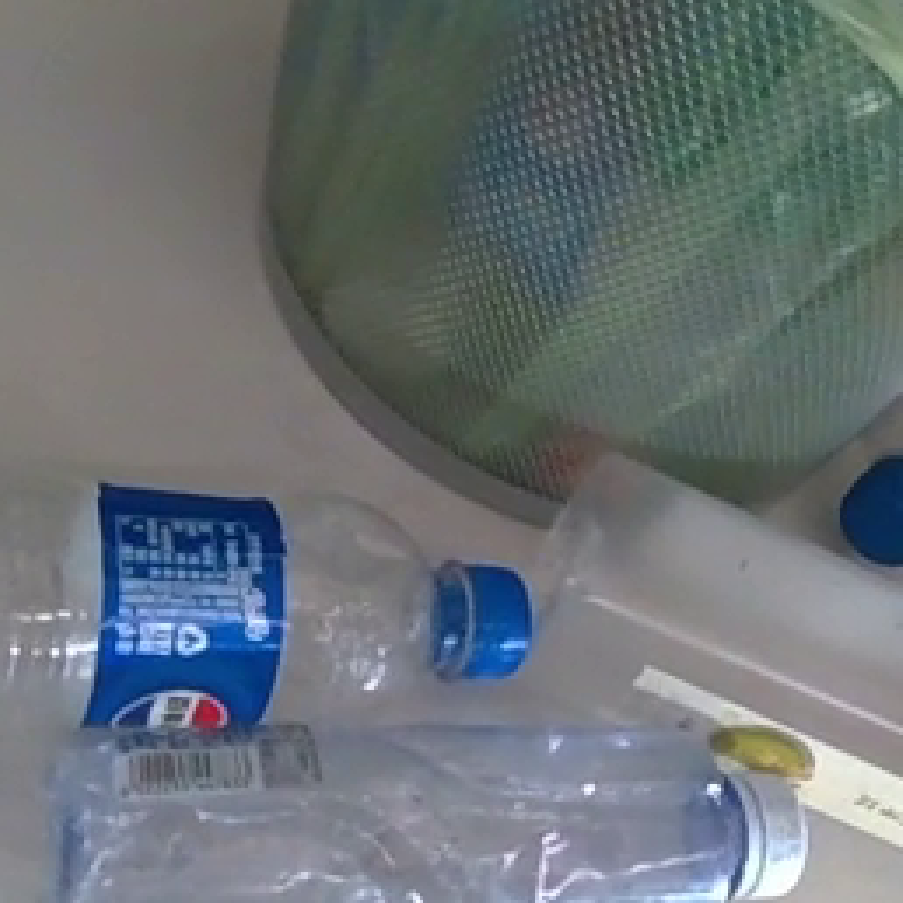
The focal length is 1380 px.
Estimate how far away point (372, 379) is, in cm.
39.7
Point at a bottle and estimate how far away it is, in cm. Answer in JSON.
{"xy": [267, 845], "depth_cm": 29.0}
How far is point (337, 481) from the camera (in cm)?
40.0
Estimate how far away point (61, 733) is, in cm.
30.4
